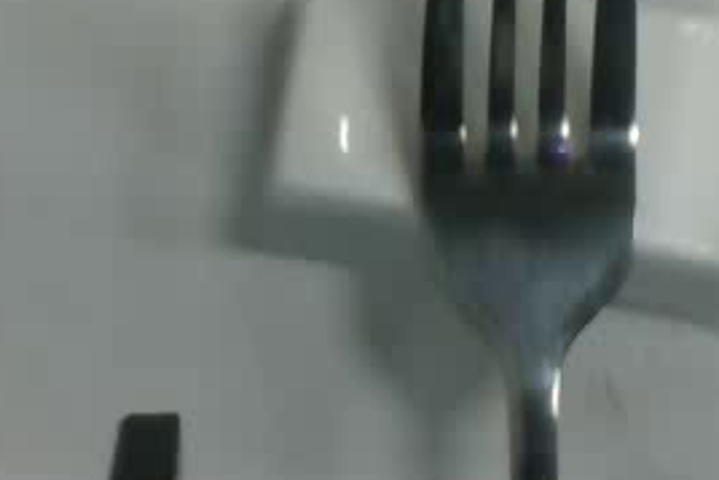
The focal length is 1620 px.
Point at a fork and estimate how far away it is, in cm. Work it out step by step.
Location: (527, 226)
Edge pixels: (435, 238), (631, 238)
Size in the image = 631 − 435 = 196 px
Real size ≈ 2.5 cm
Depth = focal length × real size ÷ size in the image = 1620 × 2.5 ÷ 196 = 20.7 cm
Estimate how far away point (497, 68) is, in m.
0.219
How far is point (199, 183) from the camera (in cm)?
24.2
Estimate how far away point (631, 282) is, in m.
0.226
